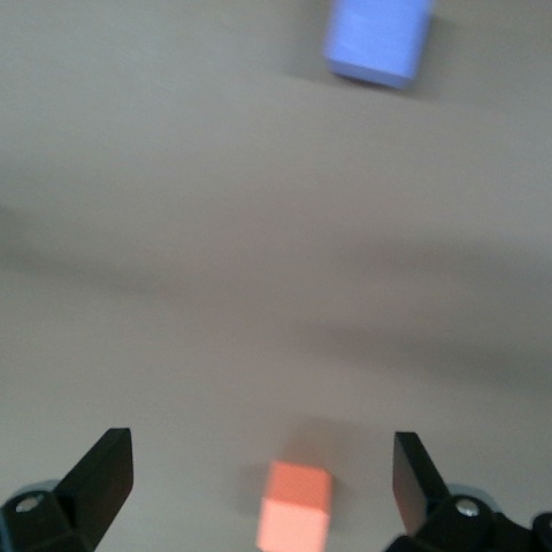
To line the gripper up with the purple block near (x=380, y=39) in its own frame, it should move 7.0 cm to the right and 20.6 cm up.
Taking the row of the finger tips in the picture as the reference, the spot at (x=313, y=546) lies below it.
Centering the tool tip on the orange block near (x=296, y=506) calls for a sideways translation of 1.3 cm to the right.
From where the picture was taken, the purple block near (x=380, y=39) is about 30.5 cm away.
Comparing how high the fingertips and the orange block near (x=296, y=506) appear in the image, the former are higher.
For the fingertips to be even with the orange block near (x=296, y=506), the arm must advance 24.6 cm.
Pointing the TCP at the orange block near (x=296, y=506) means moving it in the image down.
